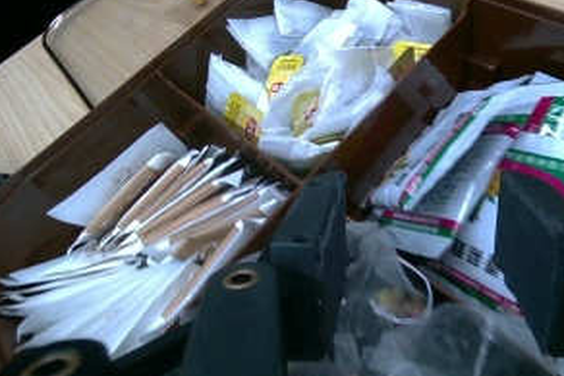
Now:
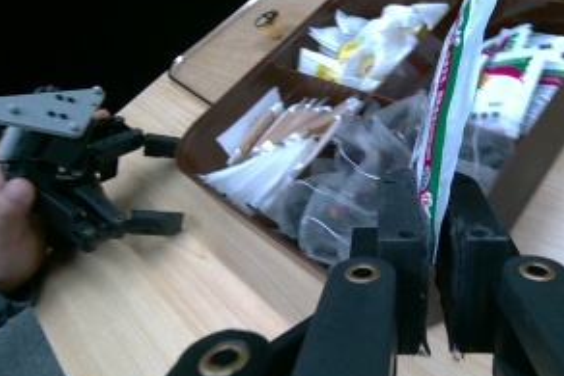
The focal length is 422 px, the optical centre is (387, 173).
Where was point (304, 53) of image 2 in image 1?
[214, 64]
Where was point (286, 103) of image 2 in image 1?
[184, 140]
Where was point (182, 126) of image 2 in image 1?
[46, 134]
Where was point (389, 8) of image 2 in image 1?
out of view
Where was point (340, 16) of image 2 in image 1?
[281, 1]
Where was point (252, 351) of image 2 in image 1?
on the gripper
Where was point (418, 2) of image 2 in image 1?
out of view
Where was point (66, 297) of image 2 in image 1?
out of view
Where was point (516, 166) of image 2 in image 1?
out of view
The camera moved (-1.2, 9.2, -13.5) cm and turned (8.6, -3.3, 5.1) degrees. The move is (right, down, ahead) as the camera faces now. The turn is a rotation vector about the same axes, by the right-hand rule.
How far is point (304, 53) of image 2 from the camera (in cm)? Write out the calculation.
Match in image 1: (214, 64)
Lens distortion: small
Corrected for the turn = (214, 64) rotated by (-8.6, 3.3, -5.1) degrees = (240, 145)
Disparity in y = 145 − 53 = 92 px
Pixels from centre = 145 − 173 = -28 px
Depth = (focal length × move down − pixels from centre × move ahead) / disparity = (422 × 9.2 − (-28) × (-13.5)) / 92 = (3882.4 − 378) / 92 = 3504.4 / 92 = 38.1 cm
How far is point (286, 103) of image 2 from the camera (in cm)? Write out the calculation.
Match in image 1: (184, 140)
Lens distortion: small
Corrected for the turn = (184, 140) rotated by (-8.6, 3.3, -5.1) degrees = (213, 220)
Disparity in y = 220 − 103 = 117 px
Pixels from centre = 220 − 173 = 47 px
Depth = (focal length × move down − pixels from centre × move ahead) / disparity = (422 × 9.2 − 47 × (-13.5)) / 117 = (3882.4 − (-634.5)) / 117 = 4516.9 / 117 = 38.6 cm
